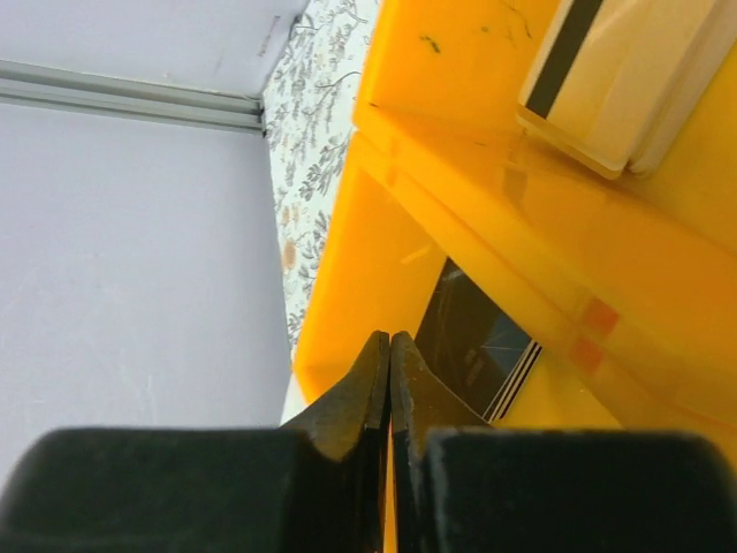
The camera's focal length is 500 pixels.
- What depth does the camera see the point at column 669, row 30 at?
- Depth: 14.0cm.
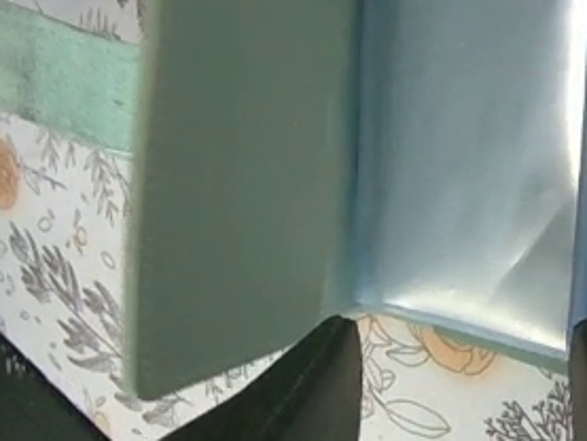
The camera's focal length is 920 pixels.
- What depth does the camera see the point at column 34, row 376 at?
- Depth: 36.7cm.
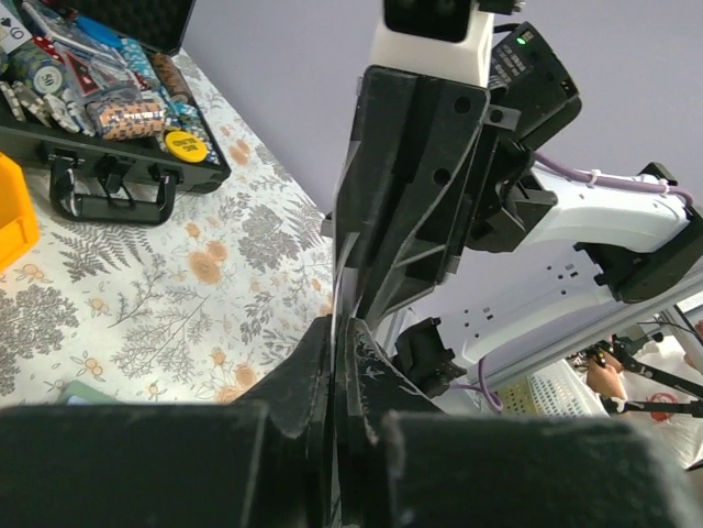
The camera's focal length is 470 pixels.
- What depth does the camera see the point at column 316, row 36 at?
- Depth: 80.5cm.
